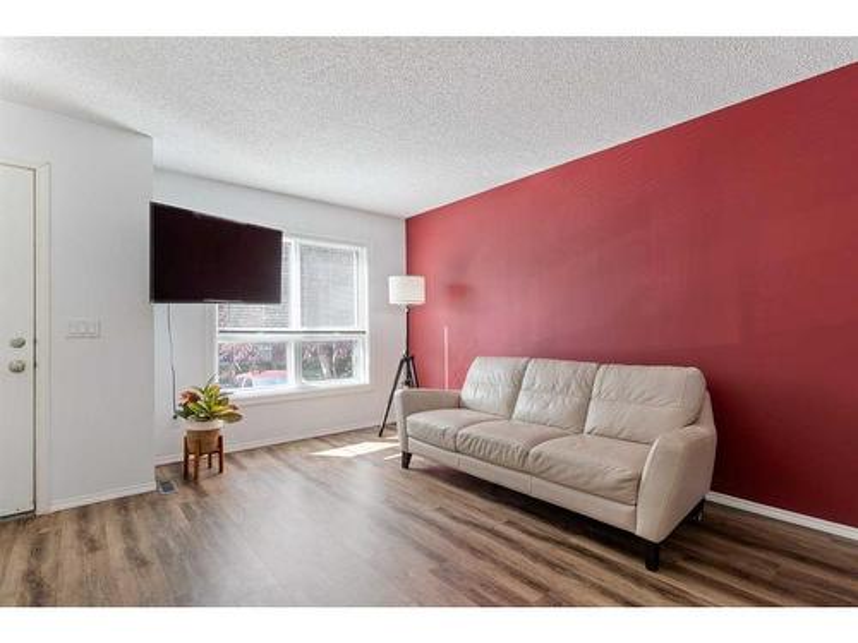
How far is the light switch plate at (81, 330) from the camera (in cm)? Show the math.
Edge pixels: (66, 330), (101, 330)
Actual size ≈ 22.4 cm
Size in pixels = 101 - 66 = 35 px
Focal length ≈ 440 px
Depth = focal length · actual size / size in pixels = 440 · 22.4 / 35 = 281.6 cm
